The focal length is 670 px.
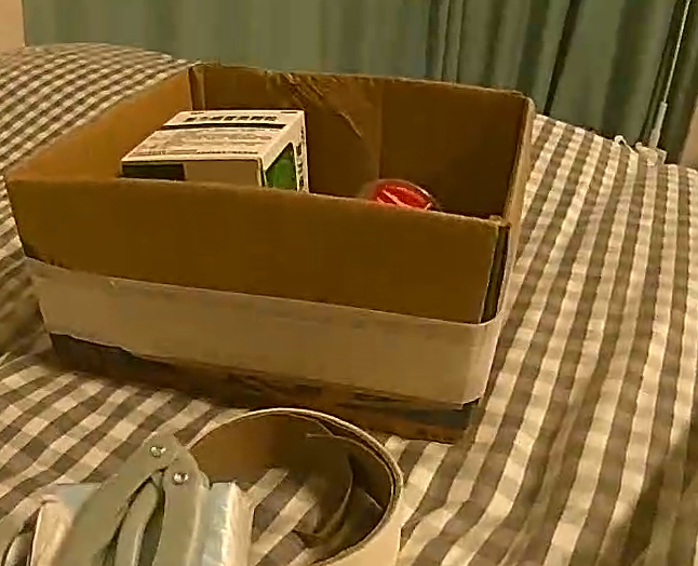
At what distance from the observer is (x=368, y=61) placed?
6.180ft

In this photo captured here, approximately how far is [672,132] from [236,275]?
205.6 cm

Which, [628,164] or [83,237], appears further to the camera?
[628,164]

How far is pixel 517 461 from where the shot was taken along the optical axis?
260 millimetres

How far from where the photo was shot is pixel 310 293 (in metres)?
0.250

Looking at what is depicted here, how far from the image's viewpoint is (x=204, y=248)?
0.821ft

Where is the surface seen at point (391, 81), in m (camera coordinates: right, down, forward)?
(0.024, -0.120, 0.380)

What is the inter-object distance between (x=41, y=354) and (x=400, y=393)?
18.8 cm

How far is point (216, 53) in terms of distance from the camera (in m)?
1.313

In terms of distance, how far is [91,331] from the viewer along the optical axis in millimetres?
290

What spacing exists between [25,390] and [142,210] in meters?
0.112

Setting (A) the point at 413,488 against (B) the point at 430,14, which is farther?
(B) the point at 430,14

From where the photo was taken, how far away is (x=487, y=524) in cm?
22.8

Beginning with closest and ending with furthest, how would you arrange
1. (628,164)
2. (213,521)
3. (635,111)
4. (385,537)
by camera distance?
(213,521), (385,537), (628,164), (635,111)

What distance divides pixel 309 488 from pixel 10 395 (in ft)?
0.498

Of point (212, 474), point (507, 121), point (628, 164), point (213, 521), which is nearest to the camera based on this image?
point (213, 521)

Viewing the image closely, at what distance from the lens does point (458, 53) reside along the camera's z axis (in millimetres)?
2174

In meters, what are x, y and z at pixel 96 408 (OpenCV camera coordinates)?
(-0.113, 0.052, 0.279)

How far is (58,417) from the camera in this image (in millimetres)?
270

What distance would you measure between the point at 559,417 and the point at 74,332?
0.743 feet

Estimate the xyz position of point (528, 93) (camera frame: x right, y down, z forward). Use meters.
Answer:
(0.597, -0.676, 2.172)

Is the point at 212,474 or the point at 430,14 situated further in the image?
the point at 430,14

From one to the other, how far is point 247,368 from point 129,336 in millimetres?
57
